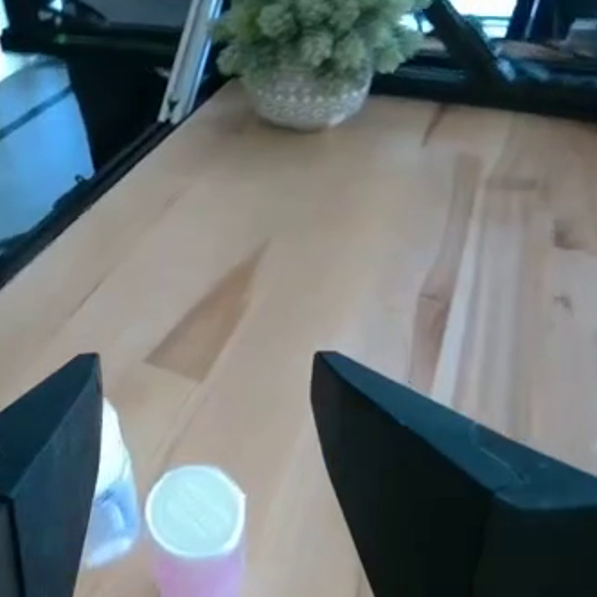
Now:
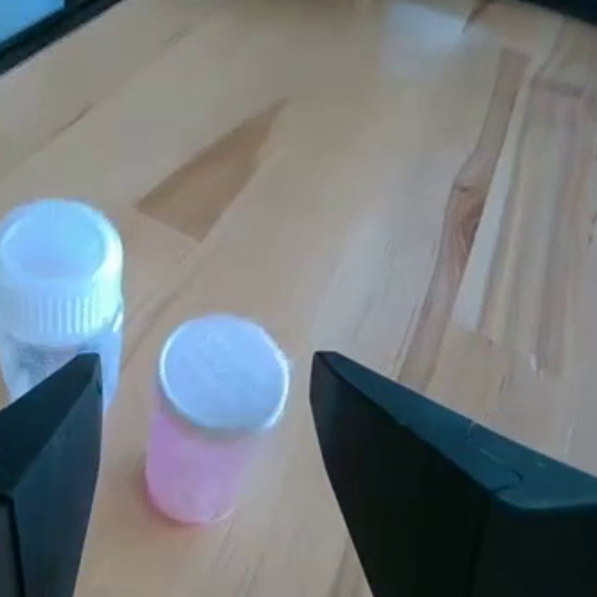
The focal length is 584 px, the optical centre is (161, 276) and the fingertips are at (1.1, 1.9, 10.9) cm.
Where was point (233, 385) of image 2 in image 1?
[202, 522]
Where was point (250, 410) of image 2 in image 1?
[216, 541]
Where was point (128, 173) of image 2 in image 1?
[138, 331]
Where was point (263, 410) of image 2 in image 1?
[226, 540]
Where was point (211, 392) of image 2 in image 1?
[186, 531]
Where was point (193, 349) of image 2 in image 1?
[171, 498]
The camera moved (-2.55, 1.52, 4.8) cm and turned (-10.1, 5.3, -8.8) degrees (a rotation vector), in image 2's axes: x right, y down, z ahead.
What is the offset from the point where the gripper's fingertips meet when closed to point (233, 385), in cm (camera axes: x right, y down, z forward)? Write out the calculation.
Match in image 1: (202, 522)
Lens distortion: small
Corrected for the turn = (202, 522) rotated by (10.1, -5.3, 8.8) degrees = (119, 408)
Parallax in x = 119 − 233 = -114 px
Pixels from centre = 119 − 161 = -42 px
Depth = (focal length × move right − pixels from centre × move ahead) ÷ parallax = (584 × (-2.55) − (-42) × 4.8) ÷ (-114) = (-1489.2 − (-201.6)) ÷ (-114) = -1287.6 ÷ (-114) = 11.3 cm
Right of the camera = (x − centre x) × depth ÷ focal length = (233 − 161) × 11.3 ÷ 584 = 1.4 cm
Down from the camera = (y − centre y) × depth ÷ focal length = (385 − 276) × 11.3 ÷ 584 = 2.1 cm
From the fingertips = (right, down, depth) − fingertips = (1.4, 2.1, 11.3) − (1.1, 1.9, 10.9) = (0.3, 0.2, 0.4) cm
Would the fingertips close on that exact spot? yes
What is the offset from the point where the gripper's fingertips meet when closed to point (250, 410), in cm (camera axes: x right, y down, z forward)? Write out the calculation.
Match in image 1: (216, 541)
Lens distortion: small
Corrected for the turn = (216, 541) rotated by (10.1, -5.3, 8.8) degrees = (129, 426)
Parallax in x = 129 − 250 = -121 px
Pixels from centre = 129 − 161 = -32 px
Depth = (focal length × move right − pixels from centre × move ahead) ÷ parallax = (584 × (-2.55) − (-32) × 4.8) ÷ (-121) = (-1489.2 − (-153.6)) ÷ (-121) = -1335.6 ÷ (-121) = 11.0 cm
Right of the camera = (x − centre x) × depth ÷ focal length = (250 − 161) × 11.0 ÷ 584 = 1.7 cm
Down from the camera = (y − centre y) × depth ÷ focal length = (410 − 276) × 11.0 ÷ 584 = 2.5 cm
From the fingertips = (right, down, depth) − fingertips = (1.7, 2.5, 11.0) − (1.1, 1.9, 10.9) = (0.6, 0.6, 0.1) cm
Would the fingertips close on that exact spot? yes
